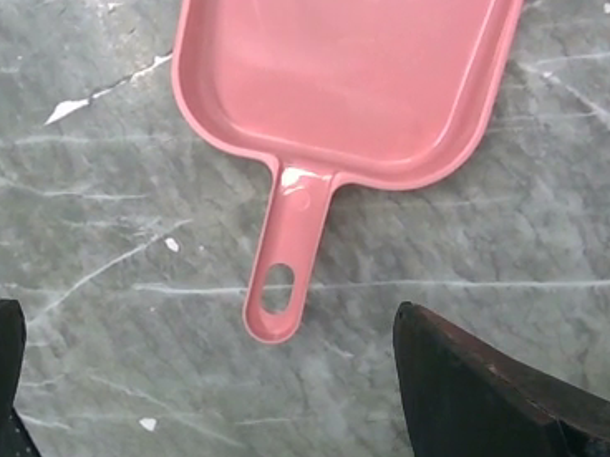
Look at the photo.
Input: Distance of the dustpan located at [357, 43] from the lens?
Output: 30.6 cm.
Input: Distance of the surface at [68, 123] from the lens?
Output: 32.2 cm.
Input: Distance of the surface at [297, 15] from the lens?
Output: 30.5 cm.
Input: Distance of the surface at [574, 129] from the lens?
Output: 31.1 cm.
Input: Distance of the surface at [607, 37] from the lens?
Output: 30.1 cm.
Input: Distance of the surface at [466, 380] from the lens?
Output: 10.6 cm.
